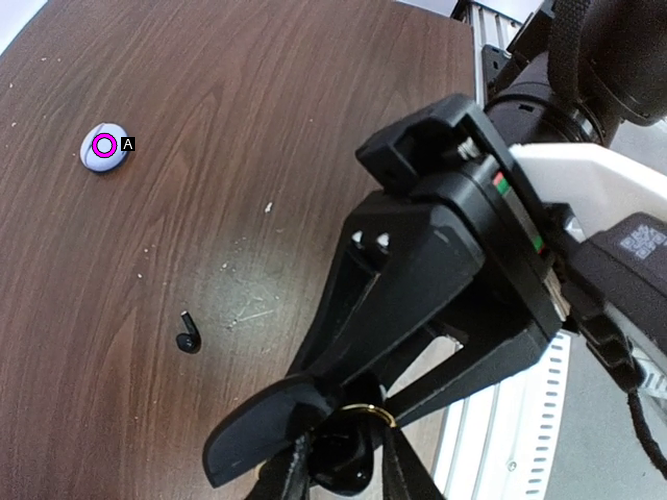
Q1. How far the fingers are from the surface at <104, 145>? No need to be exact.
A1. 0.32 metres.

